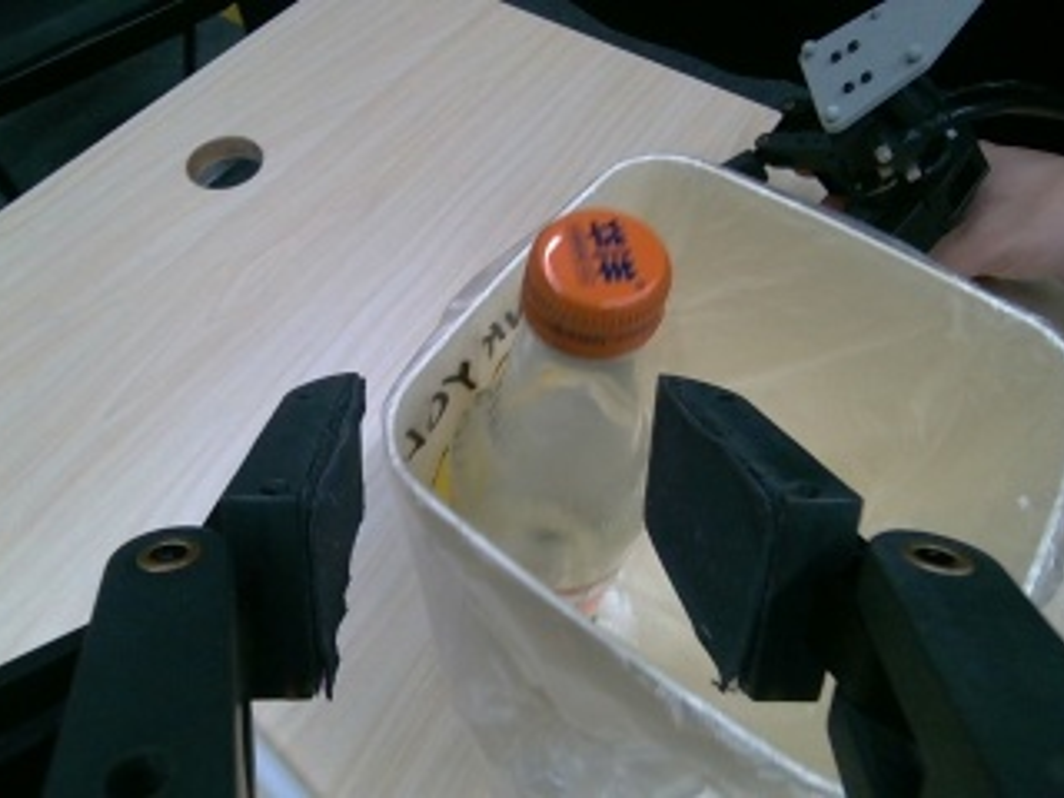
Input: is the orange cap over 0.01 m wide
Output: Yes.
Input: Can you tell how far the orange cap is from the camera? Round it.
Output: 0.13 m.
